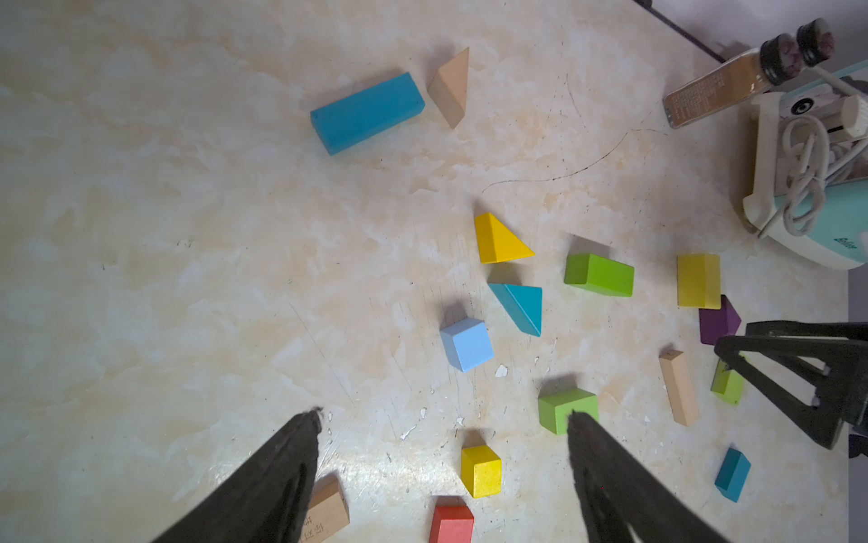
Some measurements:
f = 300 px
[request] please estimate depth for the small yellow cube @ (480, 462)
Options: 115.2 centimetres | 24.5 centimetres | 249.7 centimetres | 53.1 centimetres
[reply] 24.5 centimetres
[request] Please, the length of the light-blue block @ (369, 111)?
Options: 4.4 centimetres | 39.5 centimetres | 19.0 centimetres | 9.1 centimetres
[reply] 9.1 centimetres
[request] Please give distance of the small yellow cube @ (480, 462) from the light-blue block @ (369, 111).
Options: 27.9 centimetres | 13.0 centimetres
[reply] 27.9 centimetres
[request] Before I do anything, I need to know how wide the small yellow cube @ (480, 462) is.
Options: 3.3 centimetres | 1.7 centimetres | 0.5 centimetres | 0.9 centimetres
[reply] 3.3 centimetres
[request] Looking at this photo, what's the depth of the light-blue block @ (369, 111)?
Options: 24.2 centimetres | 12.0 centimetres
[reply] 24.2 centimetres
